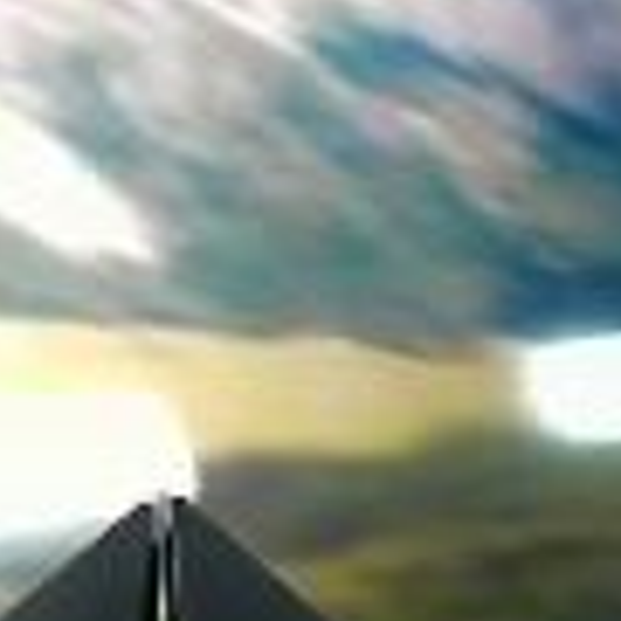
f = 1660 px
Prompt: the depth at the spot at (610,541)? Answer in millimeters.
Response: ~655 mm

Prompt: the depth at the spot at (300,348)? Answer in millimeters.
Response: ~599 mm

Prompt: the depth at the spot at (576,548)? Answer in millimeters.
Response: ~644 mm

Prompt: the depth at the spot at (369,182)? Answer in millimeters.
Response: ~643 mm

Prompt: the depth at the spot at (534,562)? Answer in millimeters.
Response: ~630 mm

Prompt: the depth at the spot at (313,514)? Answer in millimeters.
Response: ~580 mm

